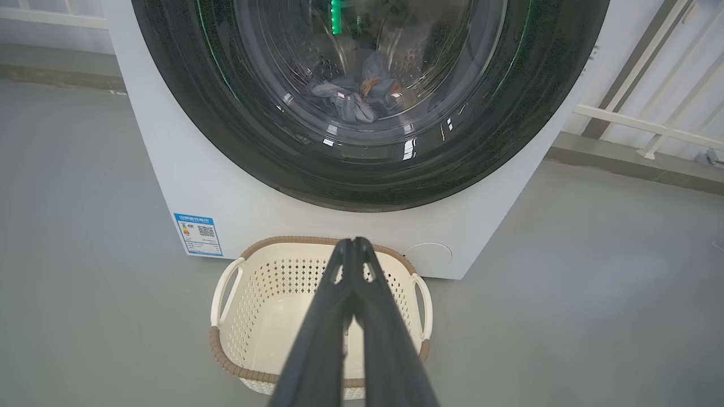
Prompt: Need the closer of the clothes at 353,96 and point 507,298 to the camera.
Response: I'd say the clothes at 353,96.

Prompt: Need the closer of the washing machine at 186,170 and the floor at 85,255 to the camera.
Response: I'd say the washing machine.

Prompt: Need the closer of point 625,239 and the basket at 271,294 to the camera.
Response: I'd say the basket at 271,294.

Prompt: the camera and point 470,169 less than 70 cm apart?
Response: Yes

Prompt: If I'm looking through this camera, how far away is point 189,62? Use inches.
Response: Depth: 11.0 in.

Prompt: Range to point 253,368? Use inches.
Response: 15.9 in, roughly.

